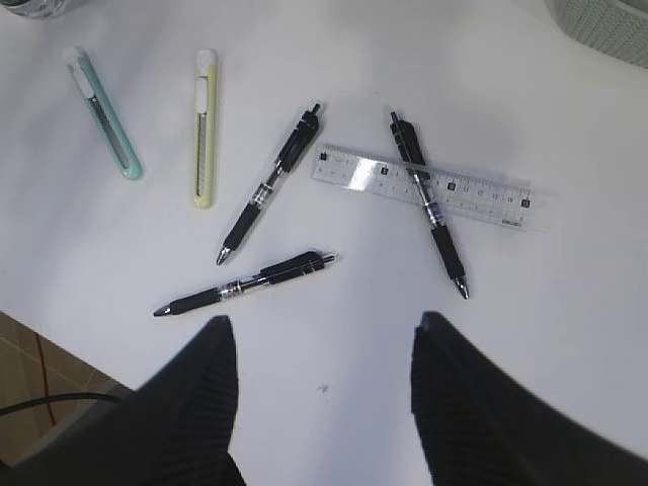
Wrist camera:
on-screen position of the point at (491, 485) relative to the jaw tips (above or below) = below
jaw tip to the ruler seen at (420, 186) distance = 26 cm
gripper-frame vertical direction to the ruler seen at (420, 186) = down
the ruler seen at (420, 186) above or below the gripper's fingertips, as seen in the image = above
